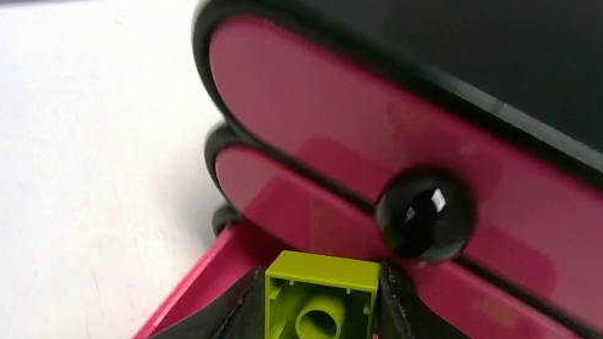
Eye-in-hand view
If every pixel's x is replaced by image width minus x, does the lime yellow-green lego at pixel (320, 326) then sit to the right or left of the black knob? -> right
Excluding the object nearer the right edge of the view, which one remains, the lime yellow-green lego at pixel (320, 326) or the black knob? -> the lime yellow-green lego
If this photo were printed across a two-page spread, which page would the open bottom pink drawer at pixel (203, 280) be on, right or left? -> left
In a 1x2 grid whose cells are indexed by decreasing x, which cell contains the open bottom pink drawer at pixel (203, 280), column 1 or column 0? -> column 1
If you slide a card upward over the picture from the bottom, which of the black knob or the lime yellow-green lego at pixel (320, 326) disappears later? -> the black knob
